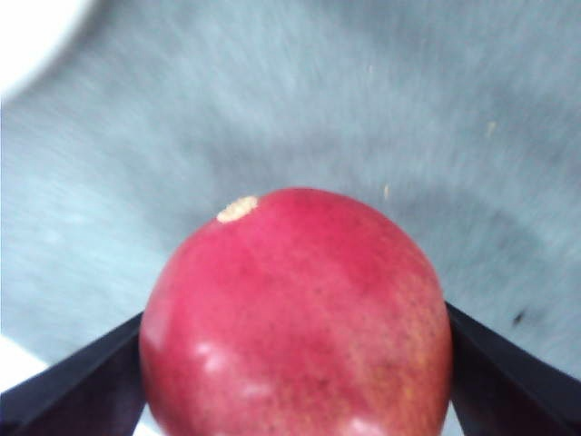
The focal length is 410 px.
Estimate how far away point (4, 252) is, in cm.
16.5
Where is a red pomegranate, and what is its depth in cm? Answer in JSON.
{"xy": [300, 318], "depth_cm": 7.4}
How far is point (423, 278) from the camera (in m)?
0.090
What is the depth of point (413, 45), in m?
0.137
